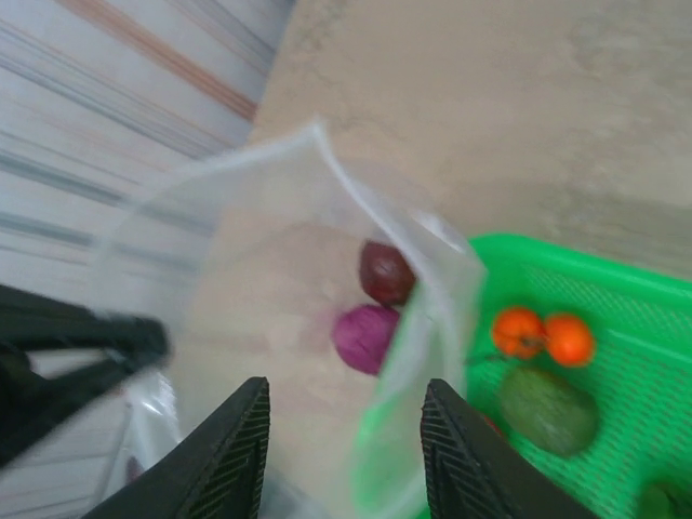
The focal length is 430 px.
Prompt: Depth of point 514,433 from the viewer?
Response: 37 cm.

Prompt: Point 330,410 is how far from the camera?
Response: 49 cm.

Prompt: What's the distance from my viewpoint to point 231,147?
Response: 76 cm.

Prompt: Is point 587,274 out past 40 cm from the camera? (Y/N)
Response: N.

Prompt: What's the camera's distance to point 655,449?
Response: 31 cm.

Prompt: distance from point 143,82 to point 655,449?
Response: 73 cm.

